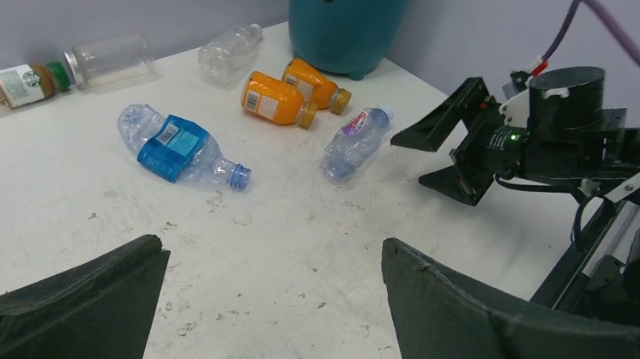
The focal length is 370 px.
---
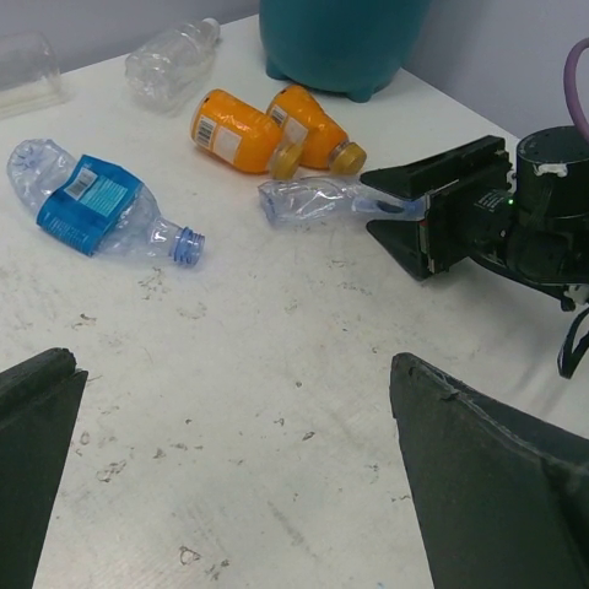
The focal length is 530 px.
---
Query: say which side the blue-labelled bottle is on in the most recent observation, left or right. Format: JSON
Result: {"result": "left"}
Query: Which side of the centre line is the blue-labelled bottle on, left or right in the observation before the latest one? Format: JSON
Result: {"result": "left"}
